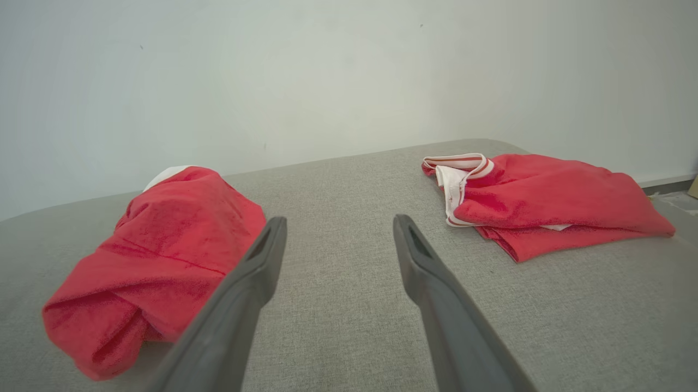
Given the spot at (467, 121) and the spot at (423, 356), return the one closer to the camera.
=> the spot at (423, 356)
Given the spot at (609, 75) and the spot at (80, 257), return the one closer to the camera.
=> the spot at (80, 257)
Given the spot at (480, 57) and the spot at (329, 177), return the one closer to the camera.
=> the spot at (329, 177)
